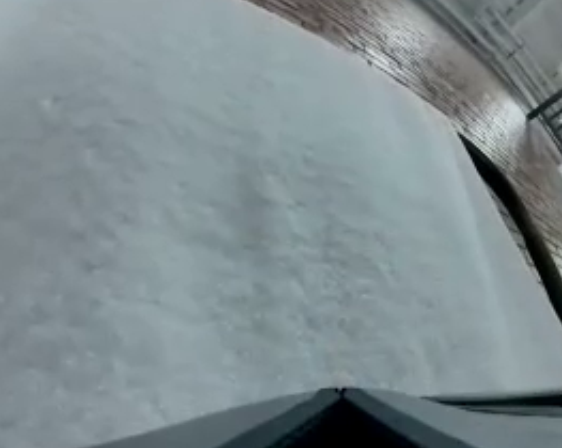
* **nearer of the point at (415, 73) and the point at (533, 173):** The point at (415, 73)
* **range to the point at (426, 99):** 1.031 meters
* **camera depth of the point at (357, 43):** 0.951 meters
